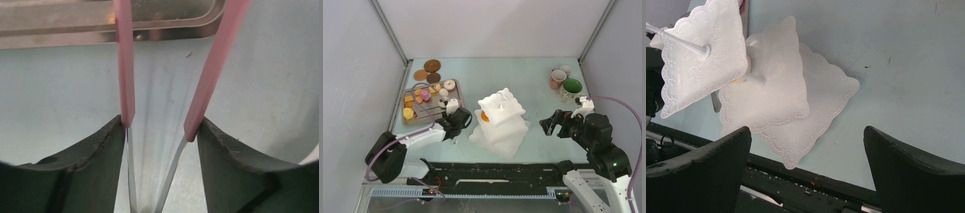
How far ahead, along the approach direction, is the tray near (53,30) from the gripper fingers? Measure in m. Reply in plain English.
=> Around 0.087 metres to go.
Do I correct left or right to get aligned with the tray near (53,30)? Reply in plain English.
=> I'm going with left.
